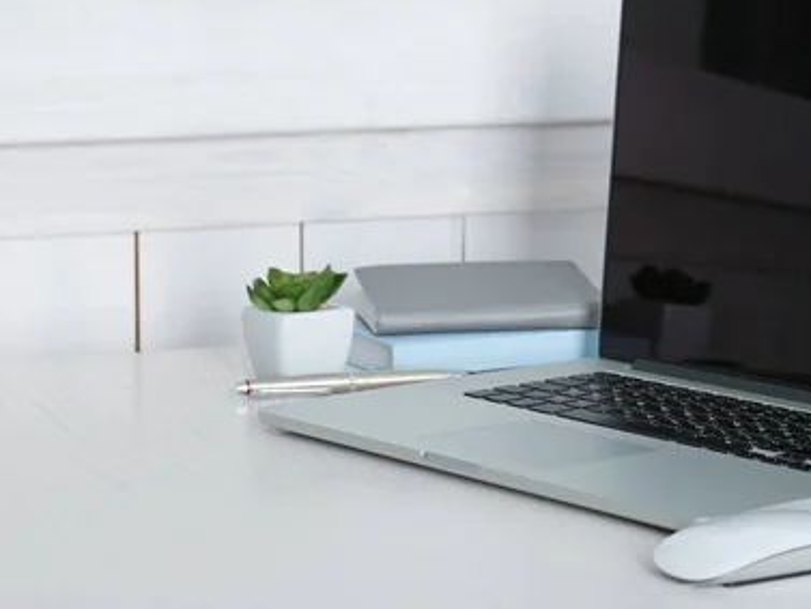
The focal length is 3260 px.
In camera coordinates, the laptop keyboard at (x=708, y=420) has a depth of 166cm.
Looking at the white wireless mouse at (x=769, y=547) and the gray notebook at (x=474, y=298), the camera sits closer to the white wireless mouse.
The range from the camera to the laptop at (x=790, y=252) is 174cm.
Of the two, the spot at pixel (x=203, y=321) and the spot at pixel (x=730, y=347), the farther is the spot at pixel (x=203, y=321).
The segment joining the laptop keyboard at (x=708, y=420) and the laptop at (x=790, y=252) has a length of 13cm.
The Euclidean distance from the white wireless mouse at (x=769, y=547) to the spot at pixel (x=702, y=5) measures 49cm.
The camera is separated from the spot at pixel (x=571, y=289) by 189cm.
